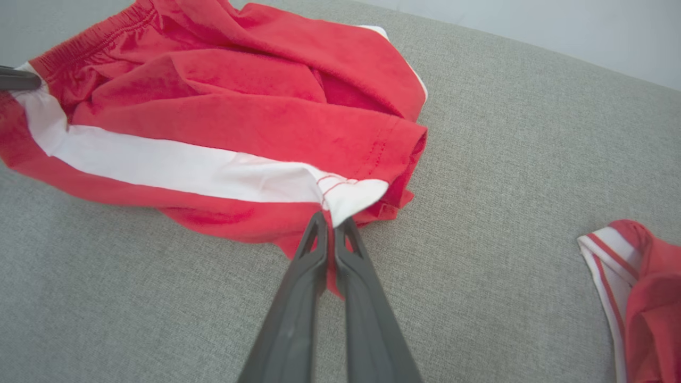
How far into the scene is point column 330, row 358, counting from the camera (centimeters)? Return JSON.
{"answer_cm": 13.6}

Guess how far point column 505, row 314 is from the lens. Answer in centimeters. Return JSON.
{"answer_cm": 14.1}

Tell me the distance from the viewpoint to point column 533, row 294. Answer in centimeters. Return JSON.
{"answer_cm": 14.5}

Is point column 63, row 246 nearer the camera than point column 444, row 74, or is it the reverse? Return JSON.
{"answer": "point column 63, row 246"}

